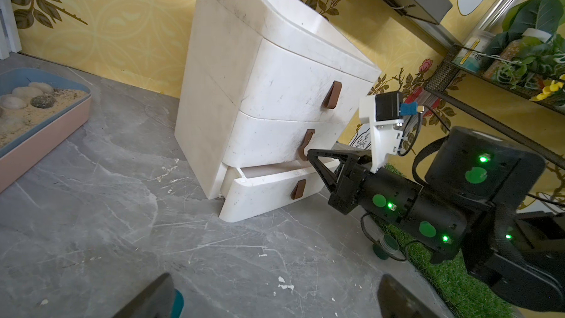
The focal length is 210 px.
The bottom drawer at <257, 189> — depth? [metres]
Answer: 0.297 metres
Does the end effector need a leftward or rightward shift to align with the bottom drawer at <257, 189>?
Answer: left
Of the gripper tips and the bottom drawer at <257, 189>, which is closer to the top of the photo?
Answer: the bottom drawer at <257, 189>
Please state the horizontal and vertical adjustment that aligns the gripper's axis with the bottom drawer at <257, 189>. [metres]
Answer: 0.022 metres to the left, 0.072 metres down
